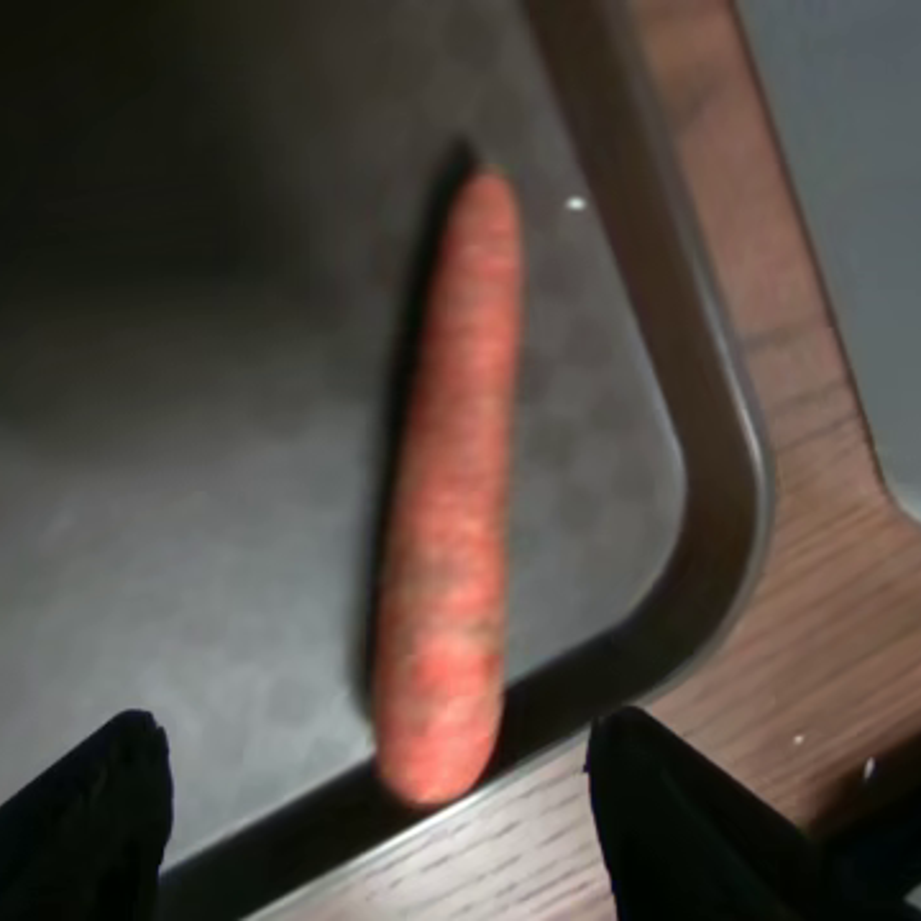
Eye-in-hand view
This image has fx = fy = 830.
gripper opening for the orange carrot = 2.2 centimetres
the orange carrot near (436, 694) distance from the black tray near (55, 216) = 11.9 centimetres
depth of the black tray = 15.9 centimetres
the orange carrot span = 12.6 centimetres
